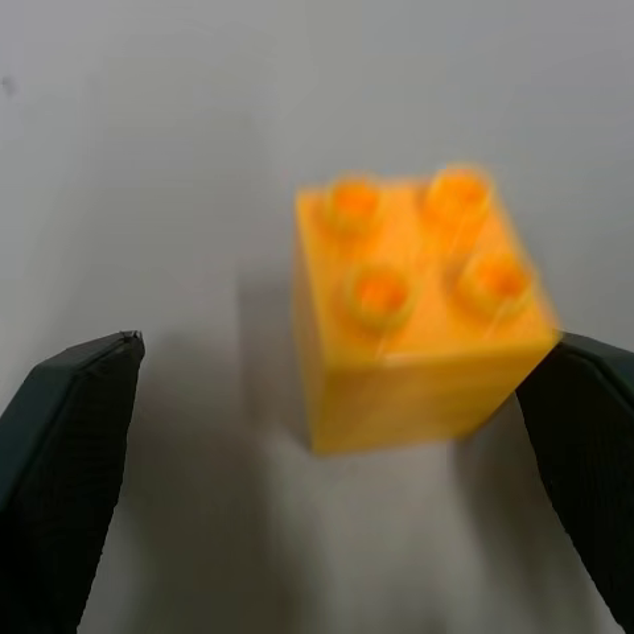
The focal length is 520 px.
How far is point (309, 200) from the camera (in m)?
0.081
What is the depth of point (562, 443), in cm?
7.9
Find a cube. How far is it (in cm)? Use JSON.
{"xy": [416, 311], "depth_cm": 7.1}
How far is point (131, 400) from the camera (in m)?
0.085
